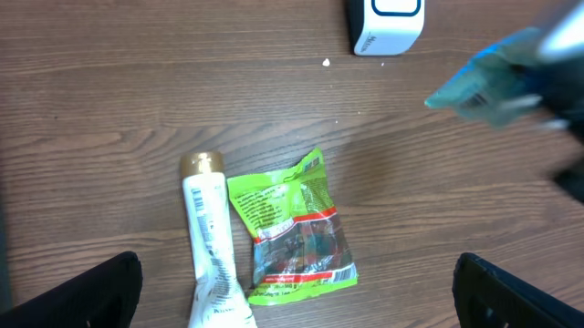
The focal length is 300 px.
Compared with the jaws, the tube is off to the left.
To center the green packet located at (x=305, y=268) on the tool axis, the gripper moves 1.4 centimeters right and 18.4 centimeters down.
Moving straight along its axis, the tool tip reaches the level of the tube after 13.6 centimeters.
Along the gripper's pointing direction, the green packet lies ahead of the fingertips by 18.3 centimeters.
